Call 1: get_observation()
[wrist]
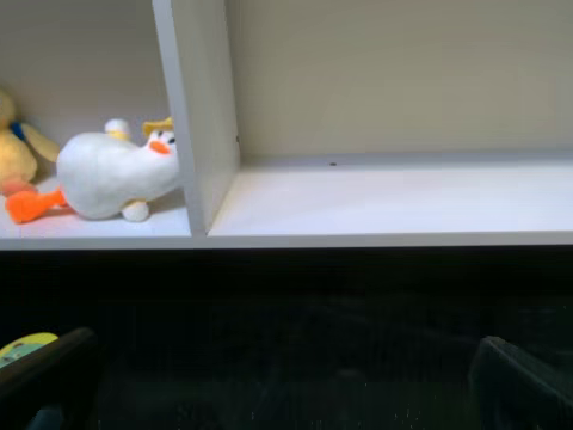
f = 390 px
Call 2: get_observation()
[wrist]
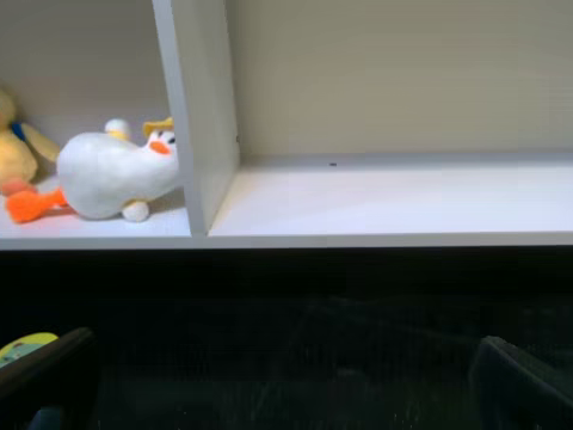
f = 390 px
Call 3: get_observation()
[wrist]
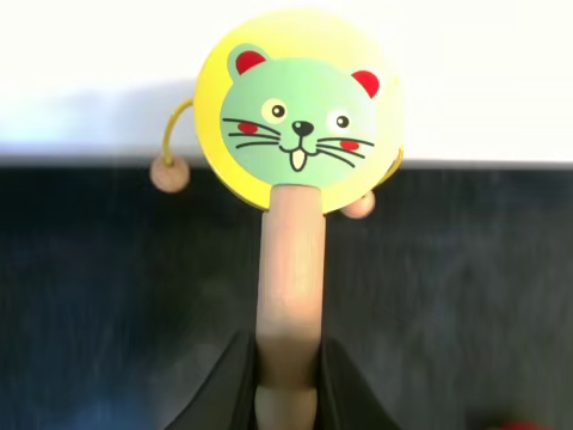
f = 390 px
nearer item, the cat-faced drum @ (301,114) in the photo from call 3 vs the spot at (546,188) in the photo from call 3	The cat-faced drum @ (301,114) in the photo from call 3.
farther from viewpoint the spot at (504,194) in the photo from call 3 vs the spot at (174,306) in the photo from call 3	The spot at (504,194) in the photo from call 3.
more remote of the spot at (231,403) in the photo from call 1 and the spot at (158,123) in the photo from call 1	The spot at (158,123) in the photo from call 1.
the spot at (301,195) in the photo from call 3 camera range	8.9 cm.
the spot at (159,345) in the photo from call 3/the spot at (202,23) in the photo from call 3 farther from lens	The spot at (159,345) in the photo from call 3.
